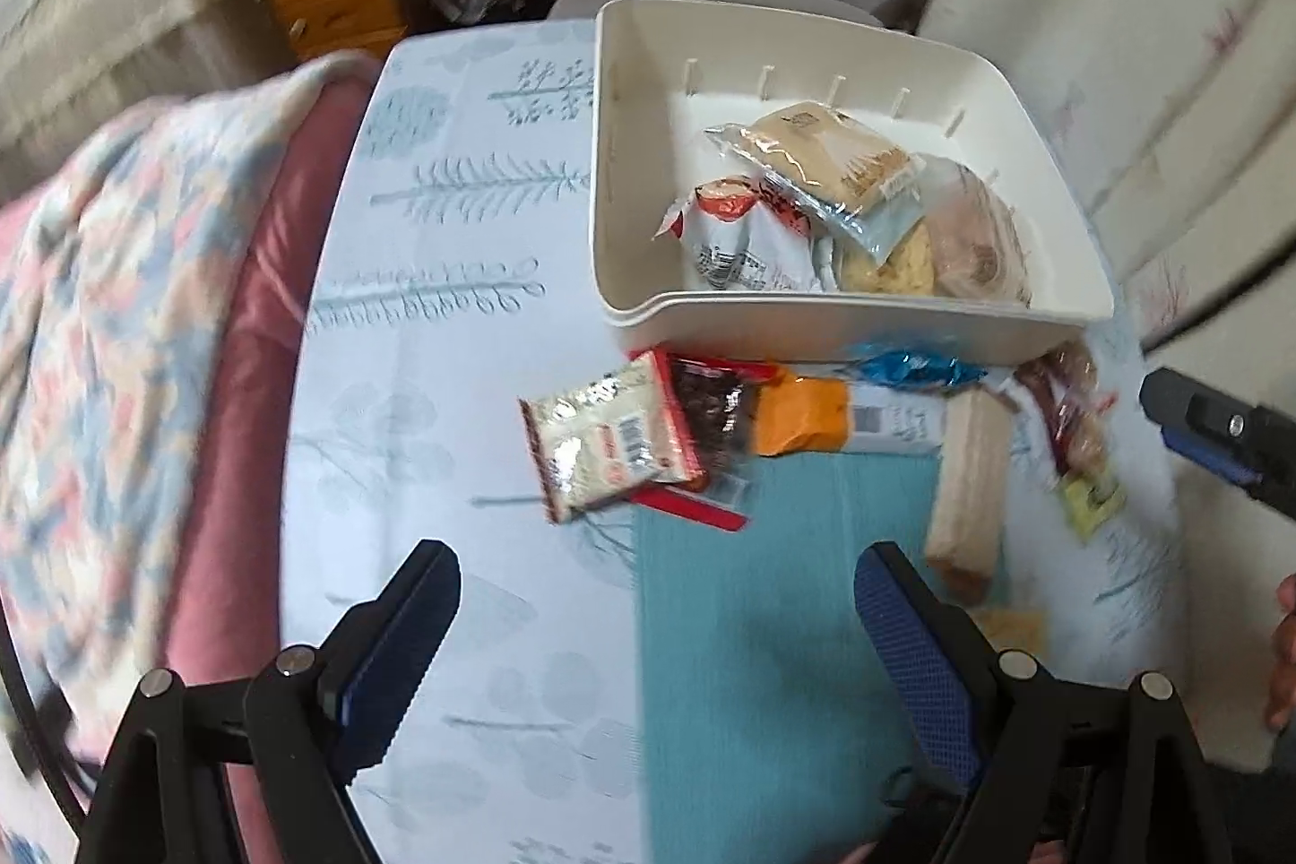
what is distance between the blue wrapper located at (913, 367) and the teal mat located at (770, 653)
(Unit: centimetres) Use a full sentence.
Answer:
The teal mat located at (770, 653) lies at a distance from the blue wrapper located at (913, 367) of about 16.8cm.
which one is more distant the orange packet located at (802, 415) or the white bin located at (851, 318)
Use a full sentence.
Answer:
Comparing the white bin located at (851, 318) and the orange packet located at (802, 415), the more distant object is the orange packet.
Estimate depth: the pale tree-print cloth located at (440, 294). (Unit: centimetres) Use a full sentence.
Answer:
The pale tree-print cloth located at (440, 294) appears at a camera distance of 31.5cm.
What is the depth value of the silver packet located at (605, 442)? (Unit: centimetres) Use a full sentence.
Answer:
The distance between the lens and the silver packet located at (605, 442) is 26.4cm.
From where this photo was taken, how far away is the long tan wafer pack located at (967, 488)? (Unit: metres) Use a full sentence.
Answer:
Along the camera's viewing axis, the long tan wafer pack located at (967, 488) is 0.271m out.
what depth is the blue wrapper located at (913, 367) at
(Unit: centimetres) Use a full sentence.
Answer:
From where the picture was taken, the blue wrapper located at (913, 367) is about 27.2cm away.
